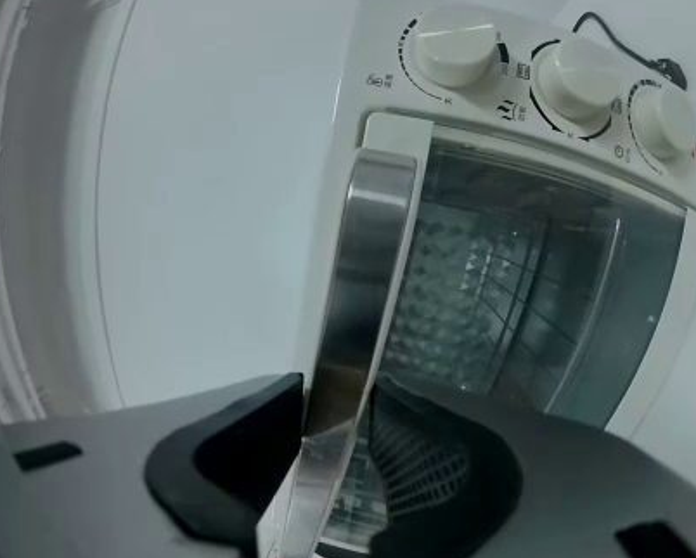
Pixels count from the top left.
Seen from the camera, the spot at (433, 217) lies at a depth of 339 mm.
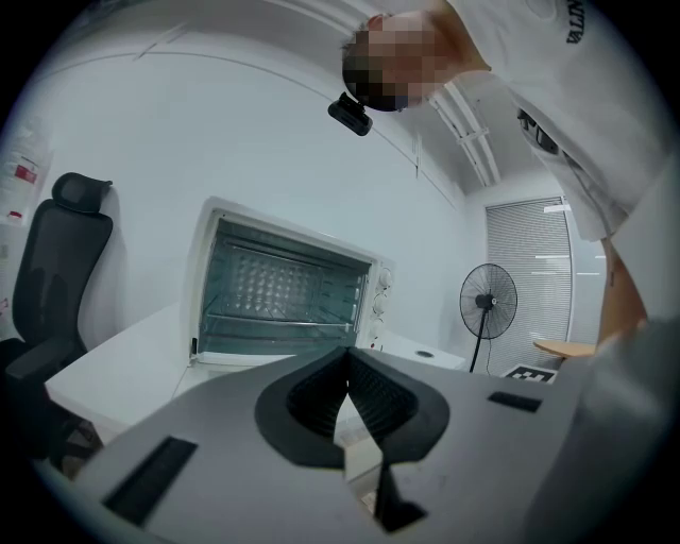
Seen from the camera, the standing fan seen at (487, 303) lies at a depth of 1260 mm.
